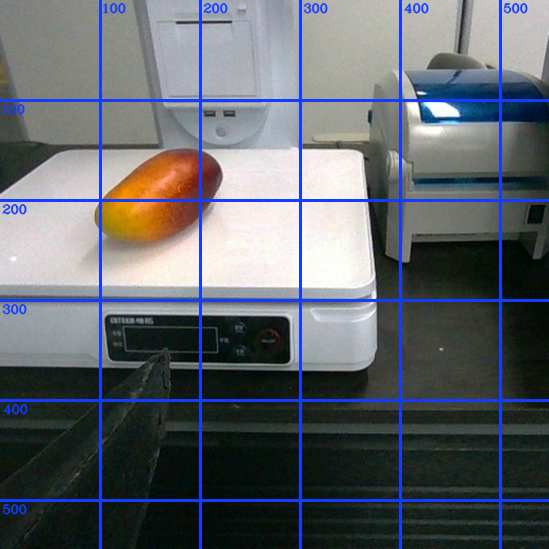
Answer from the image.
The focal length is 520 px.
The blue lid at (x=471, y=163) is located 43.3 cm from the end effector's fingertips.
